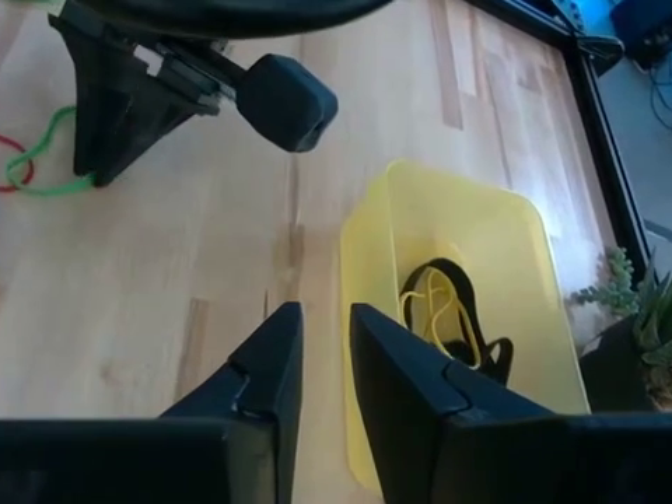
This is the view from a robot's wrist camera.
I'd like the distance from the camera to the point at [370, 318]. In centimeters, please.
About 9.7cm.
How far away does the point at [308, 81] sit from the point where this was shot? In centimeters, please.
About 20.1cm.
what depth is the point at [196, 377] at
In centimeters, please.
About 23.3cm.
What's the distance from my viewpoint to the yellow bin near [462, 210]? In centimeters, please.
About 32.4cm.
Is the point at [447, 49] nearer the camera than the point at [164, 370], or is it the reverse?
The point at [164, 370].
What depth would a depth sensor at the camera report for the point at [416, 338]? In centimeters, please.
About 8.8cm.
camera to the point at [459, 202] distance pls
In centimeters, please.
About 31.5cm.
